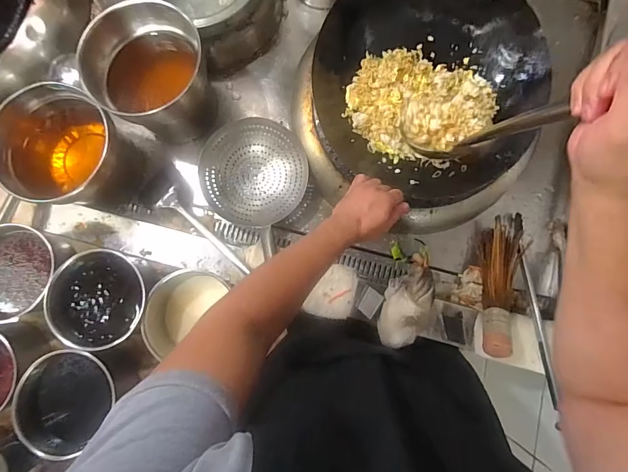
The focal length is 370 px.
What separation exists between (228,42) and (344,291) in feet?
2.17

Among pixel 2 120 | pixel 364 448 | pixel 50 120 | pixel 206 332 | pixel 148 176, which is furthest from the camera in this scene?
pixel 148 176

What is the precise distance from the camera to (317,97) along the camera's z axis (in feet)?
2.26

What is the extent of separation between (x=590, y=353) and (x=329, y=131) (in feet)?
1.72

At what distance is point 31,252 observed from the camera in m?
0.69

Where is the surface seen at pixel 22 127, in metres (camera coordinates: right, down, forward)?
(-0.569, -0.213, 0.689)

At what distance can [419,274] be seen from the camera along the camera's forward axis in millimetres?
722

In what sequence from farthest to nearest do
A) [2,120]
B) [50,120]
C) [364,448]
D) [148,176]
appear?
[148,176] → [50,120] → [2,120] → [364,448]

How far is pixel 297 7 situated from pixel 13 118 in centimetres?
69.6

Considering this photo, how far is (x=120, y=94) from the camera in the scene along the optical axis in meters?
0.80

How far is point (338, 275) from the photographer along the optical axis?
2.551ft

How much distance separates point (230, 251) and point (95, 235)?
308 millimetres

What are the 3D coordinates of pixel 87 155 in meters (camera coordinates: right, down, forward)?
(-0.511, -0.182, 0.807)

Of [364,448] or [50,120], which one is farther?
[50,120]

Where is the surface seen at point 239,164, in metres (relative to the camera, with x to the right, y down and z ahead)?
(-0.177, -0.172, 0.863)

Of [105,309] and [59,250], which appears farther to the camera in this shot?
[59,250]

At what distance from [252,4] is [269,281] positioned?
2.229 feet

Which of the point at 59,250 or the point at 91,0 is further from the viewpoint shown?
the point at 91,0

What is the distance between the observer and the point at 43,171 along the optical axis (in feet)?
2.48

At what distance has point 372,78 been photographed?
0.75 metres

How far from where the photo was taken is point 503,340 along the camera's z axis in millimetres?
727

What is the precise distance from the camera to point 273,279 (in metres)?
0.47

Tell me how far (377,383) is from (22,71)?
1084mm
